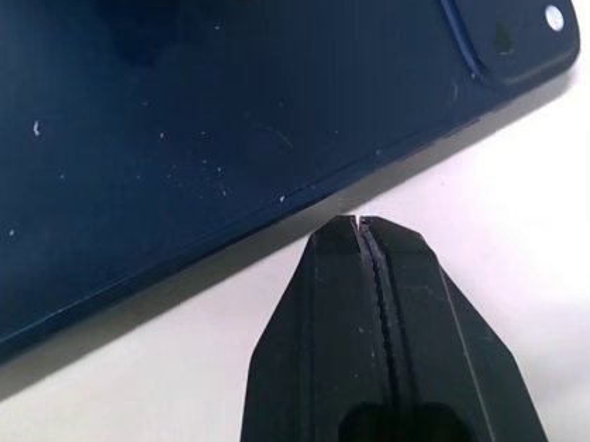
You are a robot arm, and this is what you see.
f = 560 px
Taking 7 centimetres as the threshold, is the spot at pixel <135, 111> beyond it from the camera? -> Yes
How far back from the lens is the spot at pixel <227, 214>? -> Approx. 9.6 centimetres
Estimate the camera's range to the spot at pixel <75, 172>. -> Approx. 8.8 centimetres
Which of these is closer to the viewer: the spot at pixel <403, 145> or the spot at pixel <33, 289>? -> The spot at pixel <33, 289>
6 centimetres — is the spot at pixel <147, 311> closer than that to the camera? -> No
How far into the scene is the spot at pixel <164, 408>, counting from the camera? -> Approx. 9.4 centimetres
